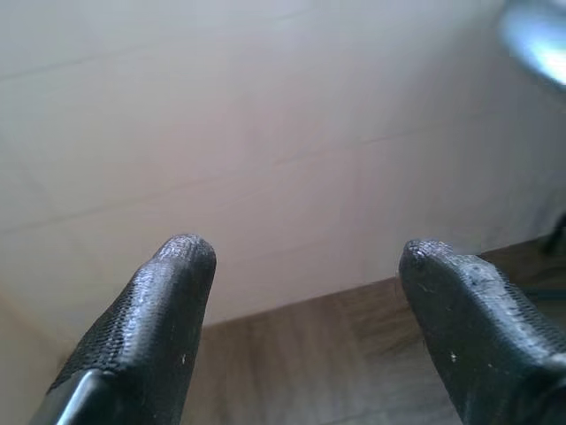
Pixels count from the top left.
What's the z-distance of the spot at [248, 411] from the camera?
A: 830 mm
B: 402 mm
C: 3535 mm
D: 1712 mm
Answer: A
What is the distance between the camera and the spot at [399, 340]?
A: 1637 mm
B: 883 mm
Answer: B
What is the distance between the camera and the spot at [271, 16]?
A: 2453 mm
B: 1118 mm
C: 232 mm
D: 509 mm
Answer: D
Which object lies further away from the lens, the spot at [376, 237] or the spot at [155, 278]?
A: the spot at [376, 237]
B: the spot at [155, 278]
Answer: A
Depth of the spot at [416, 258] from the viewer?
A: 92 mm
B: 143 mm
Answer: A
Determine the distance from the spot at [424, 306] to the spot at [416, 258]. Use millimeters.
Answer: 12 mm
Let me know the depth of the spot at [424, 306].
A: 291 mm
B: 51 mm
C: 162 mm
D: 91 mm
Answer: D
